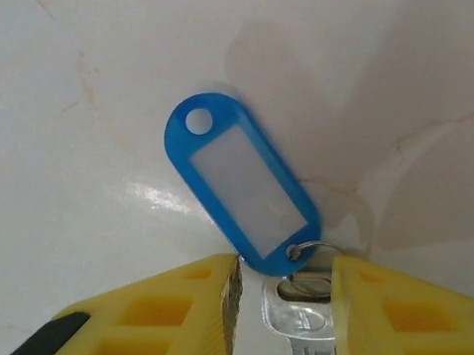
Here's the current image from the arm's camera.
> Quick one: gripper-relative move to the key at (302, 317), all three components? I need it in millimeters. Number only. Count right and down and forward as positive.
4, 16, 0
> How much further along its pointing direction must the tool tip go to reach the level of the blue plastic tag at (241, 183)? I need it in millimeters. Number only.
17
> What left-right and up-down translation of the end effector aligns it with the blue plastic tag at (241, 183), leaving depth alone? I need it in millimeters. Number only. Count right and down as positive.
-12, -15
